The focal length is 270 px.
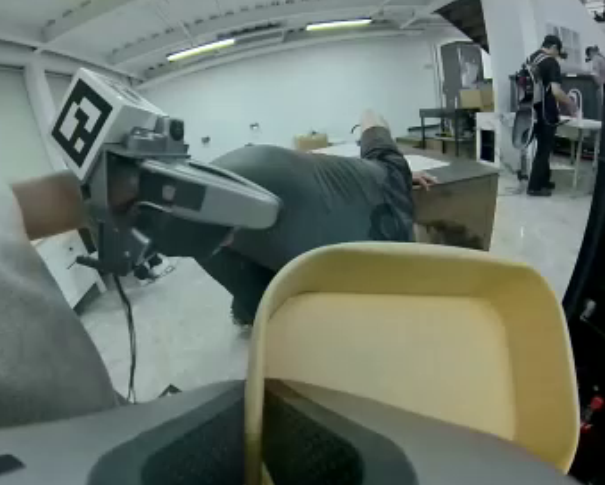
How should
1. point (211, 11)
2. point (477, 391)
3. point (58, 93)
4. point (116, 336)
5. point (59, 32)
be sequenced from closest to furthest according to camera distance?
1. point (477, 391)
2. point (116, 336)
3. point (59, 32)
4. point (58, 93)
5. point (211, 11)

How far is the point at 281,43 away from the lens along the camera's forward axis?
4.312m

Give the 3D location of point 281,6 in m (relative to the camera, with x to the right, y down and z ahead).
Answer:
(-0.220, -3.590, 3.328)

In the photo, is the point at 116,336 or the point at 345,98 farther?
the point at 345,98

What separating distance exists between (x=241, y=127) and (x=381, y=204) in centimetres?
496.7

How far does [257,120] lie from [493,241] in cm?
442.3

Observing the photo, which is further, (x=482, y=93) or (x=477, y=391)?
(x=482, y=93)

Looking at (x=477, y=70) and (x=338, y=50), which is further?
(x=338, y=50)

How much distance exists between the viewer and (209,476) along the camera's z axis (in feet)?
0.227

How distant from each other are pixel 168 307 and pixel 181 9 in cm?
374.1

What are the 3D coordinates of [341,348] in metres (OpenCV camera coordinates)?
(0.022, 0.058, 0.143)

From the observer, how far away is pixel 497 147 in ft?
10.457

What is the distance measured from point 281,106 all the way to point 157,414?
5.488 m

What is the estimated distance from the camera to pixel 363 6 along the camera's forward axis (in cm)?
348.6

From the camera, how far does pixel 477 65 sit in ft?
12.227

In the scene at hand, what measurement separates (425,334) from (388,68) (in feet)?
19.773

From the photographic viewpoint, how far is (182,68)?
418.4 centimetres

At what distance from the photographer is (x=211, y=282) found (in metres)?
1.956

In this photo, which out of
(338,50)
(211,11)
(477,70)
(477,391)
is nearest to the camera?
(477,391)

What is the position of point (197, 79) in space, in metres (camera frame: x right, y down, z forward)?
(-1.925, -3.126, 4.412)

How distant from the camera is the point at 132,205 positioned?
0.185 meters

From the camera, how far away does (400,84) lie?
4.914 metres

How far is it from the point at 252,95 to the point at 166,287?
4.182 meters
